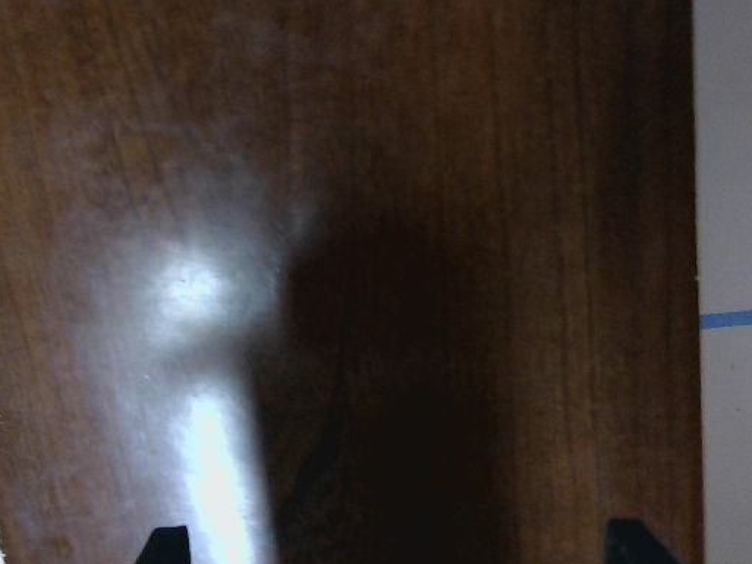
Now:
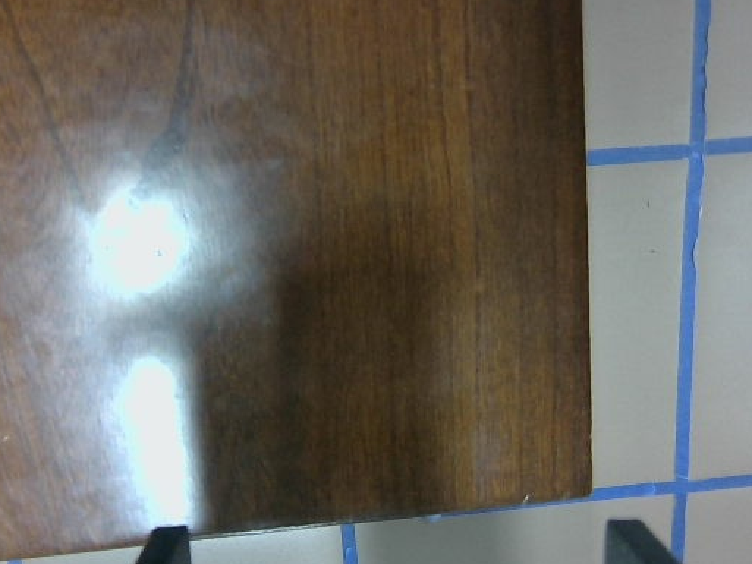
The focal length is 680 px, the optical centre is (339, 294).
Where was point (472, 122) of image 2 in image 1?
[602, 436]
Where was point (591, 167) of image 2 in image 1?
hidden
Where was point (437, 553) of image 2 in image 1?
out of view
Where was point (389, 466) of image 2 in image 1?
out of view
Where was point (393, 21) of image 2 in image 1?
[528, 354]
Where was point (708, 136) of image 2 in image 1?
out of view
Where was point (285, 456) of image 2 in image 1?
out of view
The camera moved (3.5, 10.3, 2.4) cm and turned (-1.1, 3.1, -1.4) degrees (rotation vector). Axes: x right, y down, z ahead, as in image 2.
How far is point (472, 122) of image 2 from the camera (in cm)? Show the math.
Same point in image 1: (602, 436)
Lens distortion: small
Without the rotation = (602, 436) rotated by (1.1, -3.1, 1.4) degrees = (556, 426)
Shift in y = 426 - 122 = 304 px
Pixels from centre = 426 - 294 = 132 px
Depth = (focal length * move down - pixels from centre * move ahead) / shift = (680 * 10.3 - 132 * 2.4) / 304 = (7004 - 316.8) / 304 = 6687.2 / 304 = 22.0 cm
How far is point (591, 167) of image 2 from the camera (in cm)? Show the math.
Same point in image 1: hidden, so can't triangulate
Depth by eye: about 43.4 cm
